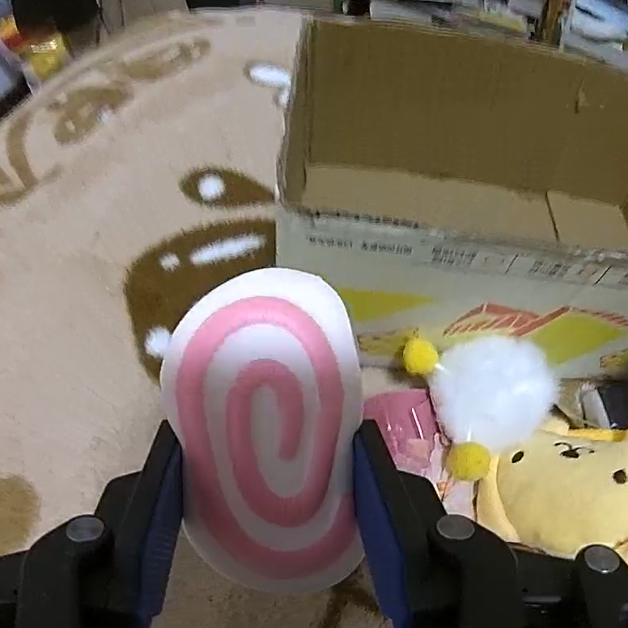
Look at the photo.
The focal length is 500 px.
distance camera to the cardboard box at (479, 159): 28.6 centimetres
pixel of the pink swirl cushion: (265, 434)
